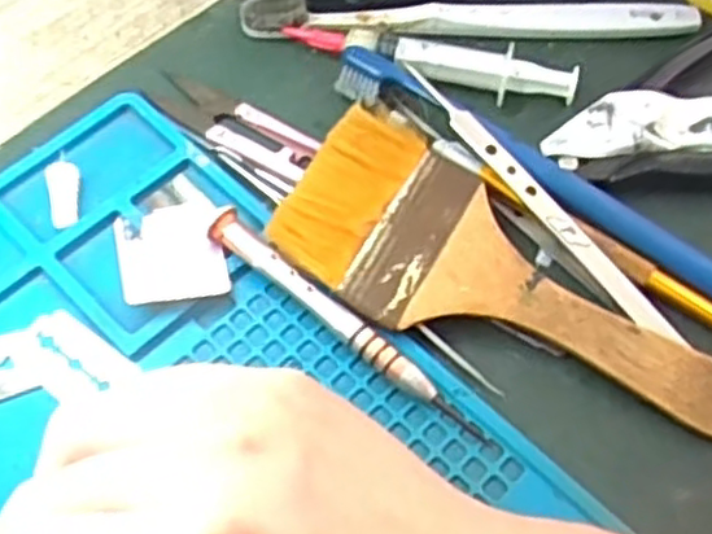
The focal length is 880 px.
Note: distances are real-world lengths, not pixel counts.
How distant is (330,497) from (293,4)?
224mm

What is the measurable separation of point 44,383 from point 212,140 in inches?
4.13

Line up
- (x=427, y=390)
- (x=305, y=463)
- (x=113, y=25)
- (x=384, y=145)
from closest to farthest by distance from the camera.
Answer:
(x=305, y=463) → (x=427, y=390) → (x=384, y=145) → (x=113, y=25)

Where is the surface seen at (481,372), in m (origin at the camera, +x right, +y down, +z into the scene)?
(0.040, 0.034, 0.283)

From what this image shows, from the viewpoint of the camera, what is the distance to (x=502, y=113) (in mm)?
341

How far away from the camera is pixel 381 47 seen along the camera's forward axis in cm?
34.1

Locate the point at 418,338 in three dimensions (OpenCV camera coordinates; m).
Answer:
(0.020, 0.024, 0.288)

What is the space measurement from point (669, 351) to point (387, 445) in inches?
4.51

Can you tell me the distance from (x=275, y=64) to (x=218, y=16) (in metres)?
0.03

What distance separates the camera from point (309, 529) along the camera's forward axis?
0.576 ft

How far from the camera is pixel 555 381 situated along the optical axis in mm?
284

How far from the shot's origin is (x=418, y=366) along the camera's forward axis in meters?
0.28

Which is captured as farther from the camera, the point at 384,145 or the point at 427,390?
the point at 384,145

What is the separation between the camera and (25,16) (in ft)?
1.19

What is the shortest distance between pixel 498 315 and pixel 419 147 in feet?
0.22

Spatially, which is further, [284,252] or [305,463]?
[284,252]

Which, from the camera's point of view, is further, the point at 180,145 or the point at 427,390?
the point at 180,145

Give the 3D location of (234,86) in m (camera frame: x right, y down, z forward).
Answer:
(-0.048, -0.071, 0.345)

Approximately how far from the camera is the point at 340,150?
30.2 cm

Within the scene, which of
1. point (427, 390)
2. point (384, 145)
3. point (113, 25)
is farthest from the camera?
point (113, 25)

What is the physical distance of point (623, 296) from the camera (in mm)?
294

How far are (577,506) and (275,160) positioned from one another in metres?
0.15

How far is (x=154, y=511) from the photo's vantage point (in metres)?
0.18
